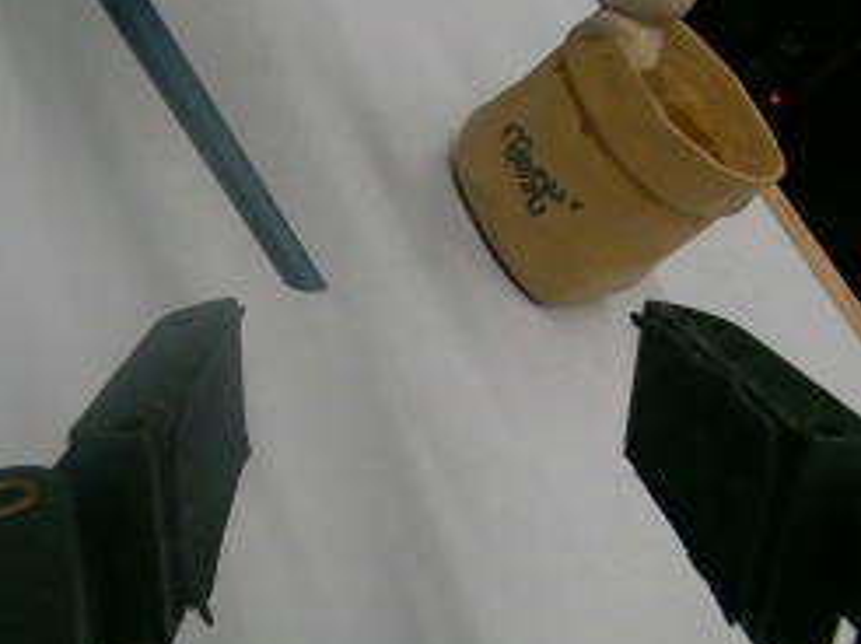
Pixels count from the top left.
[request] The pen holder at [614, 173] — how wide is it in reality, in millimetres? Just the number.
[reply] 100
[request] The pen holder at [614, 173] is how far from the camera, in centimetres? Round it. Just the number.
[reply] 23
